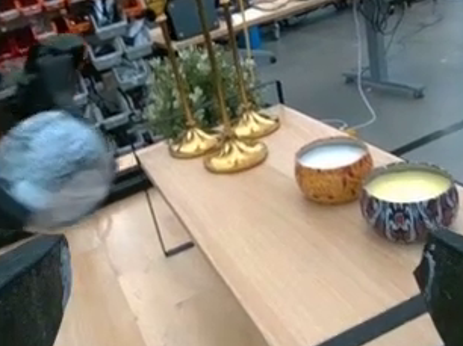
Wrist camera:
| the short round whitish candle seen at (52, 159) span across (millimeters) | 52 |
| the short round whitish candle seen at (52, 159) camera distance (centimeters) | 22.7 |
